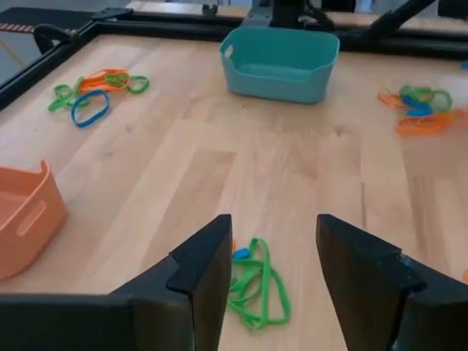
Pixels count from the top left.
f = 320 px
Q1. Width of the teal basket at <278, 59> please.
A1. 0.143 m

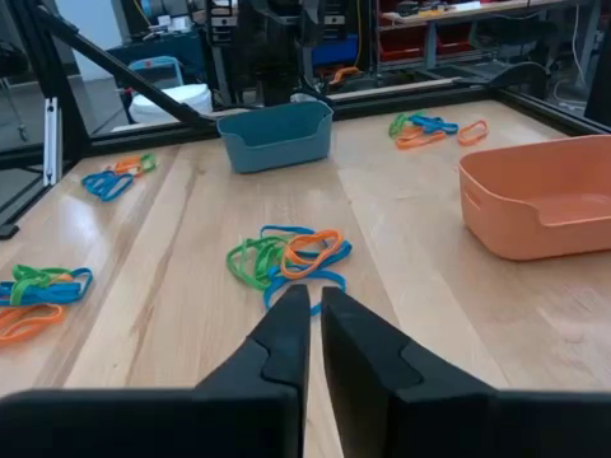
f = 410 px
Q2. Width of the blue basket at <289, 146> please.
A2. 0.141 m

